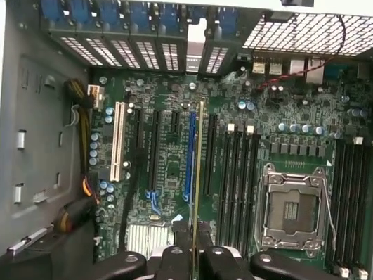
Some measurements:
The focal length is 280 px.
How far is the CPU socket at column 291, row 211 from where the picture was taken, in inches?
about 12.2 in
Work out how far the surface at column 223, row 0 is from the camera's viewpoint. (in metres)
about 0.160 m
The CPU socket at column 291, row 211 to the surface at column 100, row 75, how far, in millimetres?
about 266 mm
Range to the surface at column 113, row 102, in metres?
about 0.312 m
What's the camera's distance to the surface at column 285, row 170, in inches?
about 12.3 in
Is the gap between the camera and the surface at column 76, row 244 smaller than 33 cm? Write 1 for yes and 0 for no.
1
